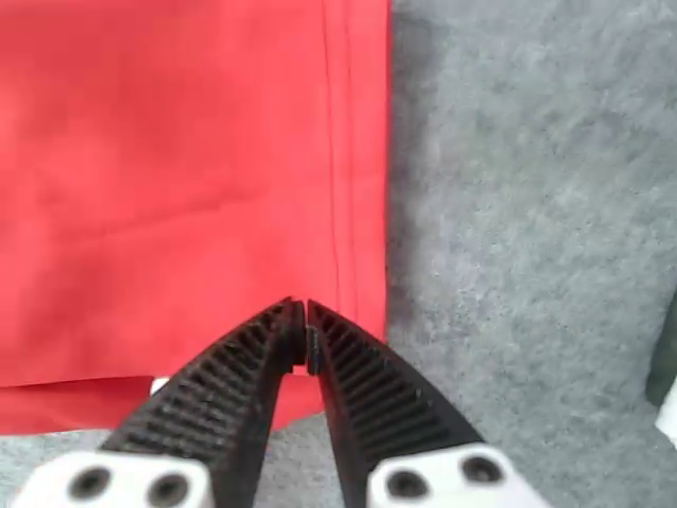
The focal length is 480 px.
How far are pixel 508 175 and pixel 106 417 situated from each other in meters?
0.182

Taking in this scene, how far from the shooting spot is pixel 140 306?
189mm

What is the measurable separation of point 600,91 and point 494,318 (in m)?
0.087

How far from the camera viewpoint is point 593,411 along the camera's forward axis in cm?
19.7

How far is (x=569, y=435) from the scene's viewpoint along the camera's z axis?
20.3cm

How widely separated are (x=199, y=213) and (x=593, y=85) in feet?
0.463

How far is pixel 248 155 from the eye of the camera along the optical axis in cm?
16.9

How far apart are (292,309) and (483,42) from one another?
10.4cm

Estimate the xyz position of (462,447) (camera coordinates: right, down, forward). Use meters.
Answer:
(0.022, 0.034, 0.081)

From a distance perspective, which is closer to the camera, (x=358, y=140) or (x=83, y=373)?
(x=358, y=140)

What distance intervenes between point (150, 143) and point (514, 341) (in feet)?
0.511

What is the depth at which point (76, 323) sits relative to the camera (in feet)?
0.626

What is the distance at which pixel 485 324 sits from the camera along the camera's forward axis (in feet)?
0.620

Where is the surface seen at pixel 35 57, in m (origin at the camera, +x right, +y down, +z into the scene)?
(-0.100, -0.064, 0.162)

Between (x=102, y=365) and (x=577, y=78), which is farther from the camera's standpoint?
(x=102, y=365)

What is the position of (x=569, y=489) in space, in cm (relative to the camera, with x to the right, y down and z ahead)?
(10.5, 10.7, 21.4)

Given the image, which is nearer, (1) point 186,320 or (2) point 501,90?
(2) point 501,90

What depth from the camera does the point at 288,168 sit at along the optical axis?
170 mm

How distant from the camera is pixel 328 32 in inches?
6.13

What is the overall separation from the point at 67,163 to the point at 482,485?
168mm

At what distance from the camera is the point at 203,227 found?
0.180 meters
